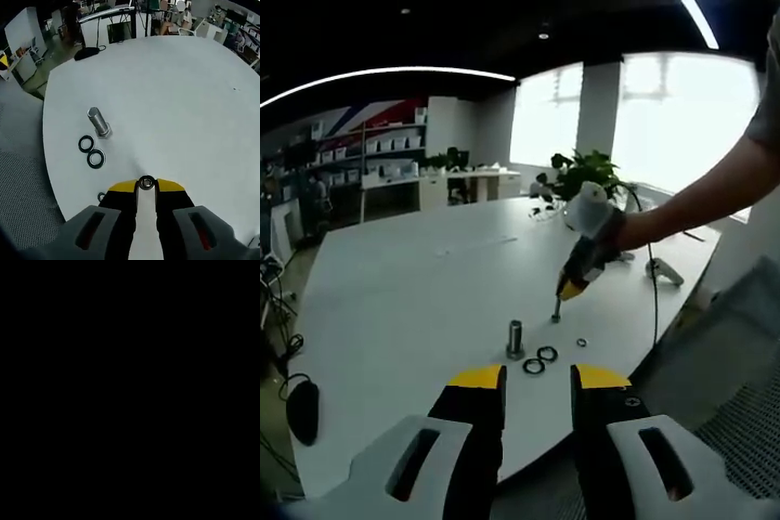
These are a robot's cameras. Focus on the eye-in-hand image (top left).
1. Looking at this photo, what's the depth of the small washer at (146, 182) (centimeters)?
About 11.8 centimeters from the camera.
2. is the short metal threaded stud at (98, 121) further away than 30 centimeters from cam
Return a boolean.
False
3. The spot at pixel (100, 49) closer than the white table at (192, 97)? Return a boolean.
False
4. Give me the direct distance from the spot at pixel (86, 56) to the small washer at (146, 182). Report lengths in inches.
They're about 19.0 inches apart.
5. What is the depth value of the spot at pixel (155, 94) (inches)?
It's 9.9 inches away.
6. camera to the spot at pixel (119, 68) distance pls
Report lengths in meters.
About 0.311 meters from the camera.
